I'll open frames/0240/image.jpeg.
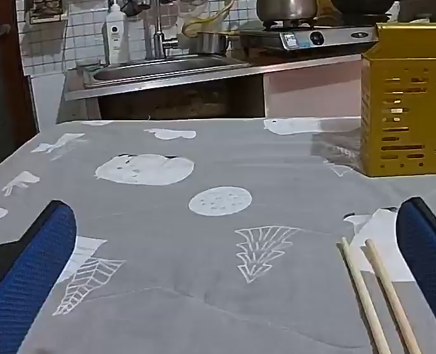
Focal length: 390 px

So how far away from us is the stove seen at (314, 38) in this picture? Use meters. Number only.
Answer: 1.292
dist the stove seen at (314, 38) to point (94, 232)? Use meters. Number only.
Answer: 1.181
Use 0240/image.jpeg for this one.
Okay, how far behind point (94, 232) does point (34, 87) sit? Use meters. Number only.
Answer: 1.155
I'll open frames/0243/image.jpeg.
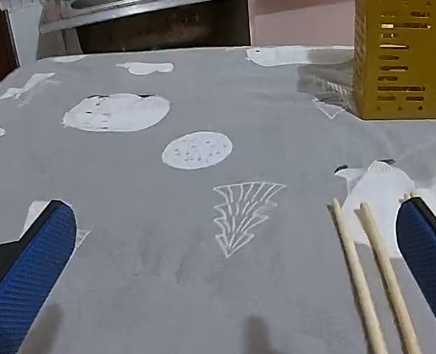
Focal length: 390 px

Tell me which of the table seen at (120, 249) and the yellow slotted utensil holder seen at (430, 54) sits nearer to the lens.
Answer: table
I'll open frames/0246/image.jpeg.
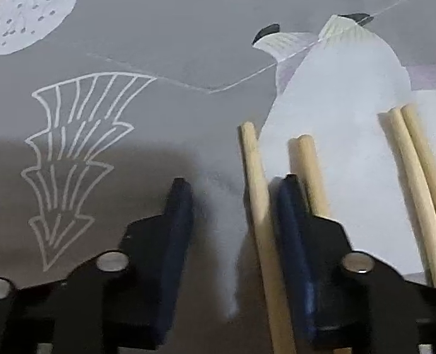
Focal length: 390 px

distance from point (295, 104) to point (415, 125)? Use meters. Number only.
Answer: 0.045
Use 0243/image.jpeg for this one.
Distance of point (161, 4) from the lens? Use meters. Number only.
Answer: 0.977
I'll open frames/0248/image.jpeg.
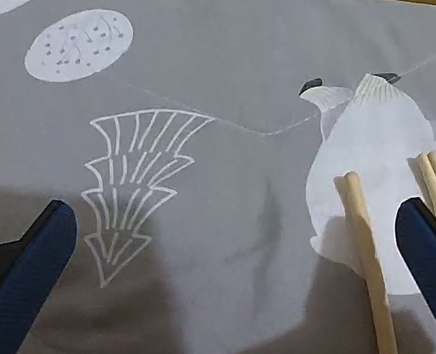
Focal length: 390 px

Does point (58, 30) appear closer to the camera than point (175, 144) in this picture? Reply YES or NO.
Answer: NO
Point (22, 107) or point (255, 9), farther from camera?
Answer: point (255, 9)
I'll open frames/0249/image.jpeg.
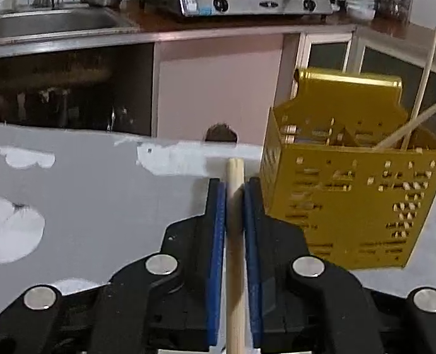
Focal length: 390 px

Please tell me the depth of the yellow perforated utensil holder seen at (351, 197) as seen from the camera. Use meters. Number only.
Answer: 0.307
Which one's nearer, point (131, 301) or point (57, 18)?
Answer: point (131, 301)
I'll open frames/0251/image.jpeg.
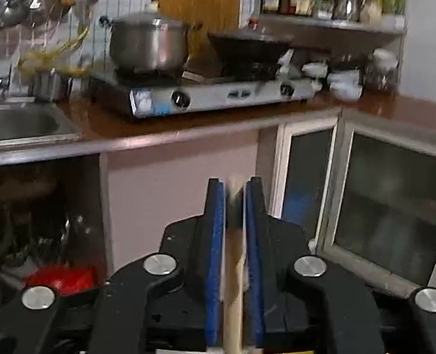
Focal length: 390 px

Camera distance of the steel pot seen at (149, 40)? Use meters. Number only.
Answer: 1.059
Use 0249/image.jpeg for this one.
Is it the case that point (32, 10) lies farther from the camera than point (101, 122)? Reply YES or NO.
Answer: NO
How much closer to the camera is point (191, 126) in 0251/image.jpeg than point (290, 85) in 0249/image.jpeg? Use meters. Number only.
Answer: 0.447
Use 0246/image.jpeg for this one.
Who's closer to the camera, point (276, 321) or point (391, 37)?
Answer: point (276, 321)
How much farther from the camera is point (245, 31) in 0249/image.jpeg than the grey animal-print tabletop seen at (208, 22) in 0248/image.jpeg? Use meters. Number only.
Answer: 0.978
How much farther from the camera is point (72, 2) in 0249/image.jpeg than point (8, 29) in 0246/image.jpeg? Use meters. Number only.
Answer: 1.133
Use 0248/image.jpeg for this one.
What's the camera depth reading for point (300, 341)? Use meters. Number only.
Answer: 0.121
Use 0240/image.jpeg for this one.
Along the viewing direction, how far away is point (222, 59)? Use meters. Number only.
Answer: 1.388
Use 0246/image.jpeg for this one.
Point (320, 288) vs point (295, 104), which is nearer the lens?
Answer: point (320, 288)
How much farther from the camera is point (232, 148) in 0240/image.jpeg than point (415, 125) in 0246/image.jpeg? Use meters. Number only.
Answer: 0.393
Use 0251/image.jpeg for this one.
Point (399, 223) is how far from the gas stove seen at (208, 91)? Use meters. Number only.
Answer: 0.848
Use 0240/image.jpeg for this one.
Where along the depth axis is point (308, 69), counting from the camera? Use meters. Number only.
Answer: 1.300
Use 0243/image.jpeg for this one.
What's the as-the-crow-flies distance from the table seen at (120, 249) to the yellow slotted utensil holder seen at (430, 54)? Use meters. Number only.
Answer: 0.315
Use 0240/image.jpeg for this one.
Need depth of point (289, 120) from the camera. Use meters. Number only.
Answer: 0.593
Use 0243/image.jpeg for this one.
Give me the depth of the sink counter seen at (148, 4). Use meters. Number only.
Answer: 0.967
